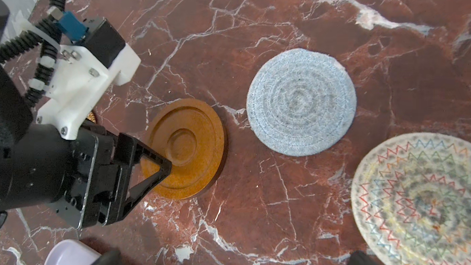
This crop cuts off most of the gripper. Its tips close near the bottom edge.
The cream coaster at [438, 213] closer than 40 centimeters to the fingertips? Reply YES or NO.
YES

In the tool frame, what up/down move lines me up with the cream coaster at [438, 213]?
4.0 centimeters down

